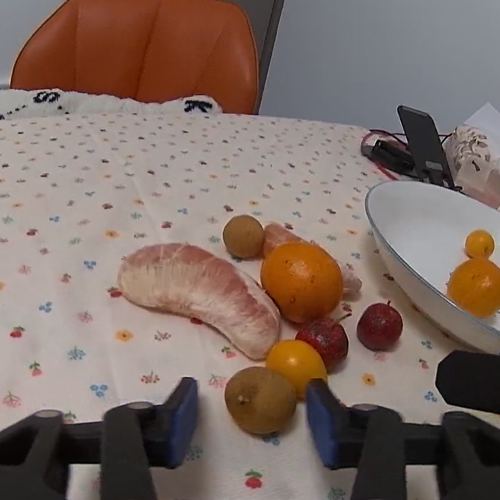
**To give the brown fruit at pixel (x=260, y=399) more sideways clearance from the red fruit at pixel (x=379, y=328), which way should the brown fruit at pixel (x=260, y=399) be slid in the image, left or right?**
left

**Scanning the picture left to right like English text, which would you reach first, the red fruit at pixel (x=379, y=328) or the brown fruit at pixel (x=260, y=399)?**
the brown fruit

